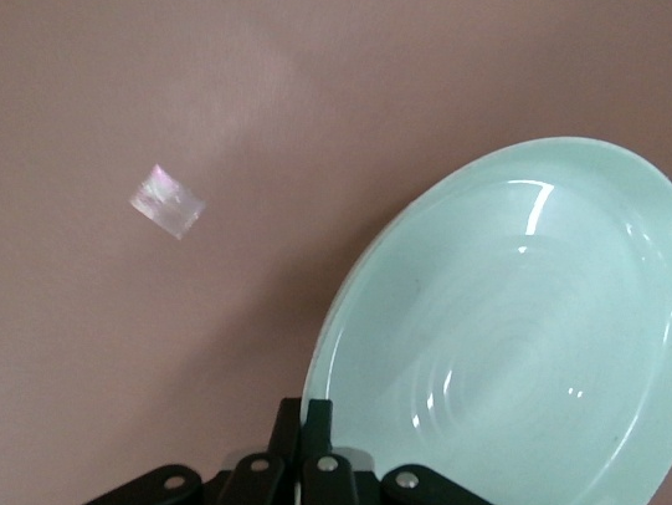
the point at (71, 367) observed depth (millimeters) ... 254
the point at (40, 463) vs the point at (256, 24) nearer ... point at (256, 24)
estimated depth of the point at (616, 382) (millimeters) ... 217
